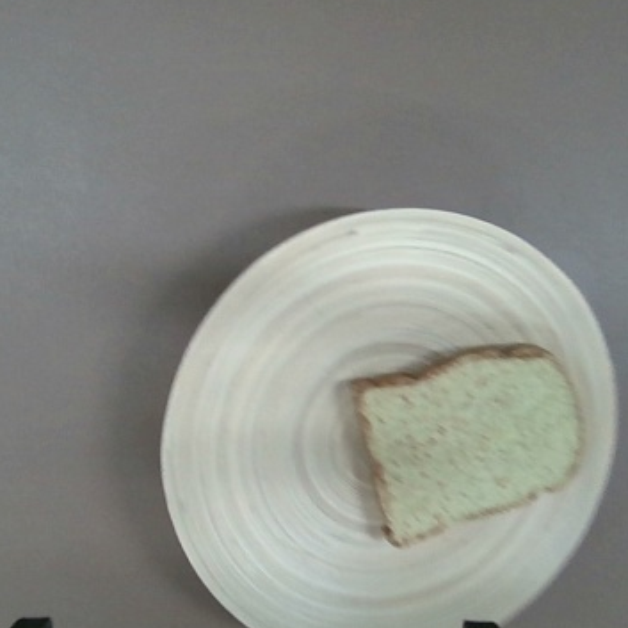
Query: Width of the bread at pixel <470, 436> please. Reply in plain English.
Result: 14.0 cm
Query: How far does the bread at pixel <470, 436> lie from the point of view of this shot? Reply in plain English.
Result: 45.7 cm or so.
